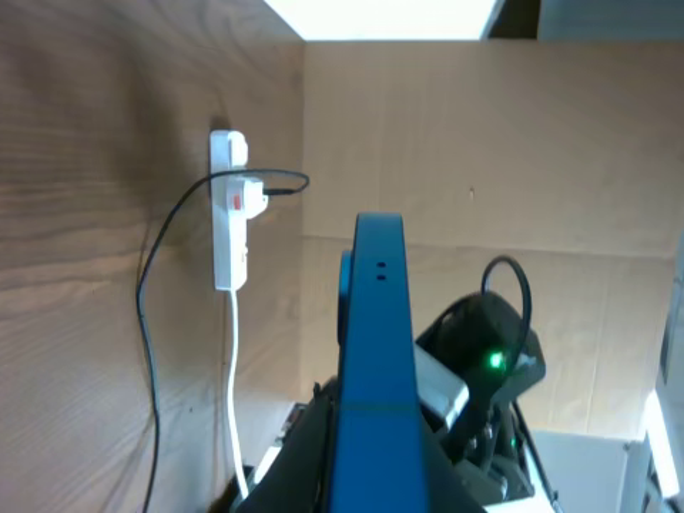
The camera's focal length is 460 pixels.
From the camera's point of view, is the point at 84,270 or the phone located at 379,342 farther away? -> the point at 84,270
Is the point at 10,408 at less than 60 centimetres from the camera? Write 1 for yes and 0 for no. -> 1
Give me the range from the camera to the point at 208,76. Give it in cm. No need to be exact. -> 57 centimetres
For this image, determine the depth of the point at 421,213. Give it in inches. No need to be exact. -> 38 inches
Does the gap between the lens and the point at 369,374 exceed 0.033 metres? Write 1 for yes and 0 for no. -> 1
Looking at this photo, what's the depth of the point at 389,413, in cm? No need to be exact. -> 7 centimetres
